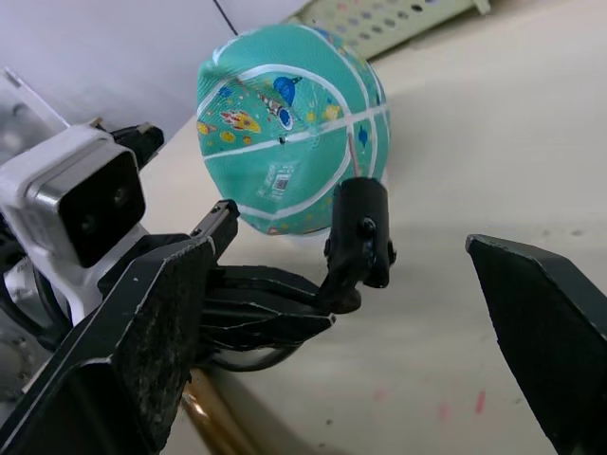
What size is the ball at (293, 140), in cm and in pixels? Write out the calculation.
True span ≈ 14.9 cm
Endpoints: (293, 25), (293, 233)
Span in the image = 233 − 25 = 208 px
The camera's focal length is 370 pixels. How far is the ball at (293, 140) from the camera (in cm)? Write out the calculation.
Distance from the camera = focal length × true span / span in the image = 370 × 14.9 / 208 = 26.5 cm
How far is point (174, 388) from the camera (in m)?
0.074
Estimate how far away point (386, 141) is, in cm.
28.0
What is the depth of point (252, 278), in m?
0.157
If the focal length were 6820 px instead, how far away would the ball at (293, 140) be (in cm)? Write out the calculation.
Distance from the camera = focal length × true span / span in the image = 6820 × 14.9 / 208 = 488.5 cm
